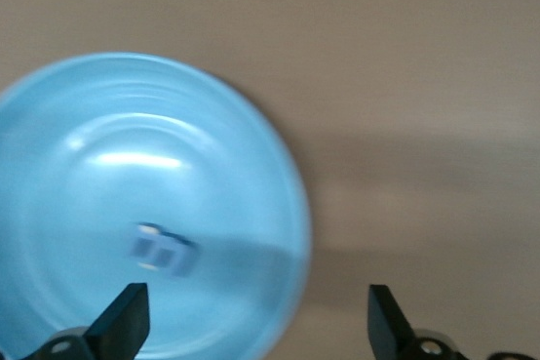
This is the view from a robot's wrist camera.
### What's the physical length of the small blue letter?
3.8 centimetres.

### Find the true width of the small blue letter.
2.4 centimetres.

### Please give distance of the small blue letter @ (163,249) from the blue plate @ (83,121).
8.9 centimetres.

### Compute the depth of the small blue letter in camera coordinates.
22.2 centimetres.

